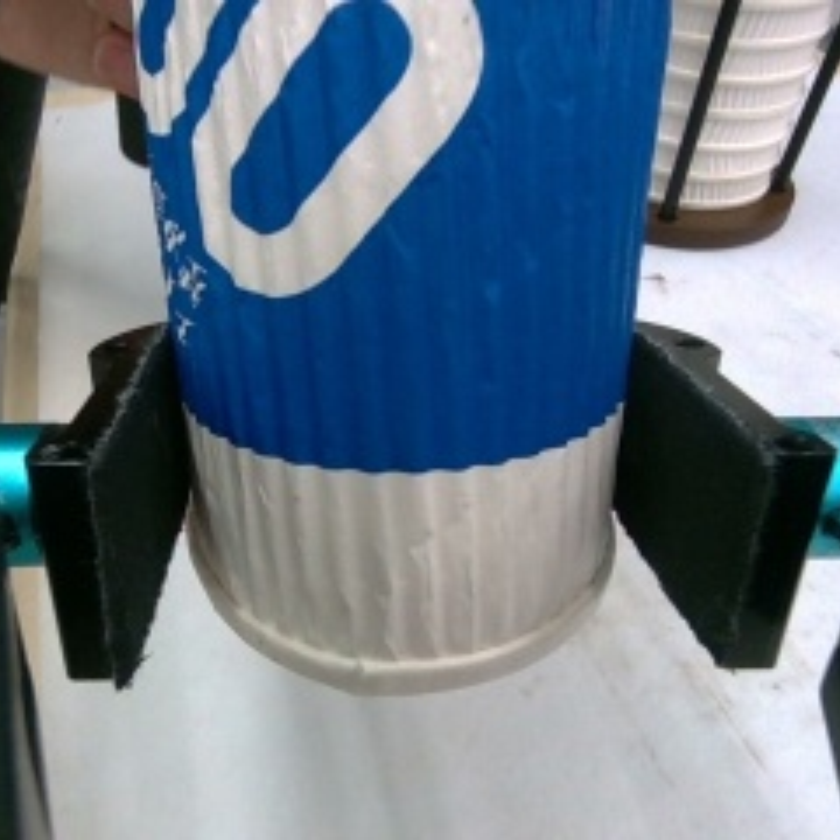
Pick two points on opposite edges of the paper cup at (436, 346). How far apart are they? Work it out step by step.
True size ≈ 5.2 cm
Endpoints: (180, 346), (628, 346)
Size in pixels = 628 - 180 = 448 px
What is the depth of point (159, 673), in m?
0.20
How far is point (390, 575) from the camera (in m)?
0.09
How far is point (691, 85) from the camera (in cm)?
31.3
